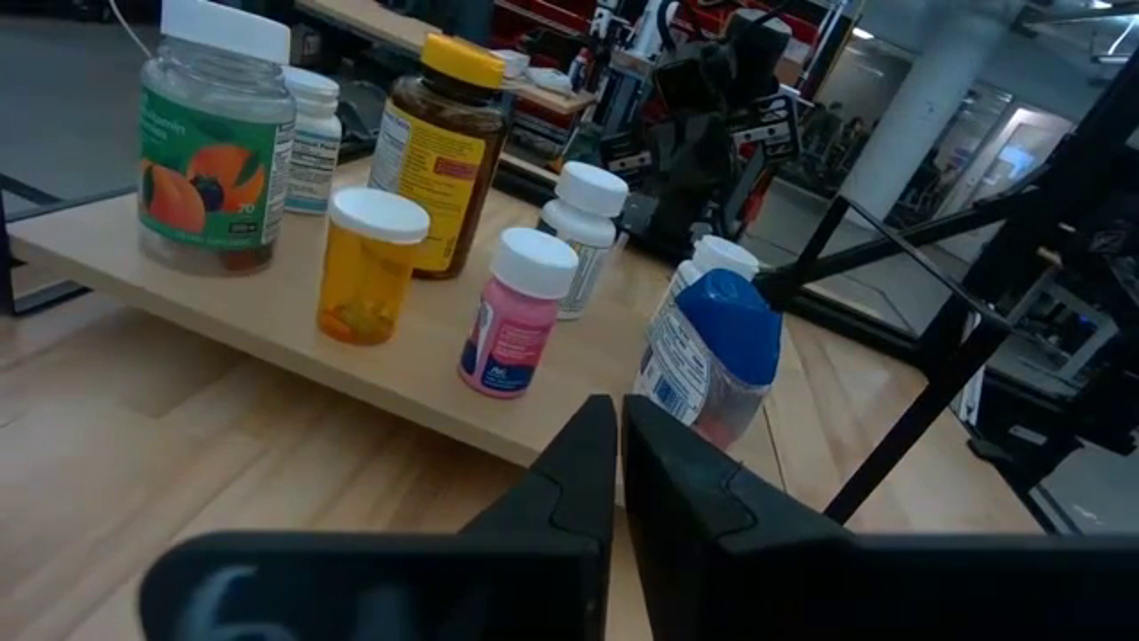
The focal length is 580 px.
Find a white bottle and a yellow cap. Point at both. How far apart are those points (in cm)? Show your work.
White bottle: pixel (591, 189), depth ≈ 34.5 cm
Yellow cap: pixel (452, 56), depth ≈ 31.6 cm
Offset across the image ≈ 10.2 cm
Depth offset = 34.5 − 31.6 = 2.9 cm
Distance = √(offset across the image² + depth offset²) = √(10.2² + 2.9²) = 10.6 cm
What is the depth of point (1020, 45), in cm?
420.0
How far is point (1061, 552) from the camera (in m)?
0.035
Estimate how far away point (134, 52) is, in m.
3.461
